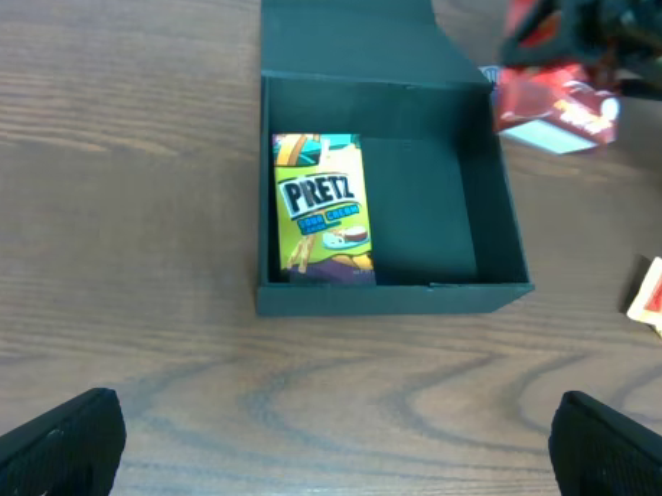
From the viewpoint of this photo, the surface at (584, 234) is 18 in away.
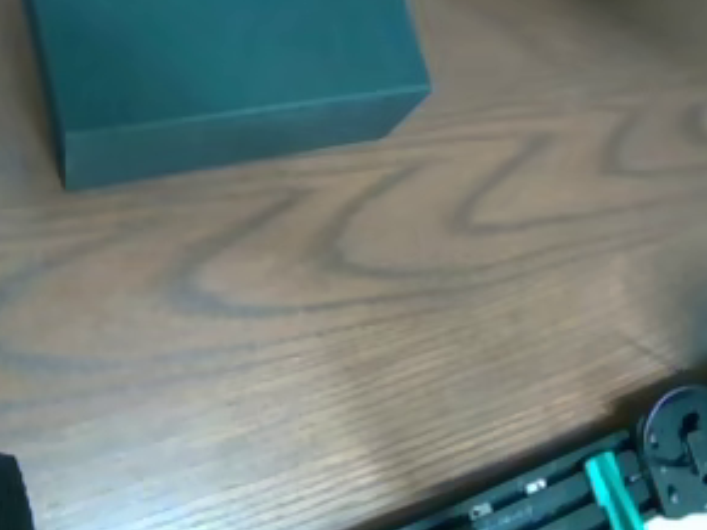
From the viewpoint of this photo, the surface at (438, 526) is 18 in away.
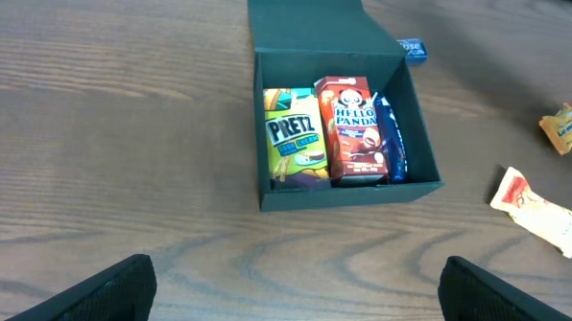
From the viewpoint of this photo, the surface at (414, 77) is 20 in away.
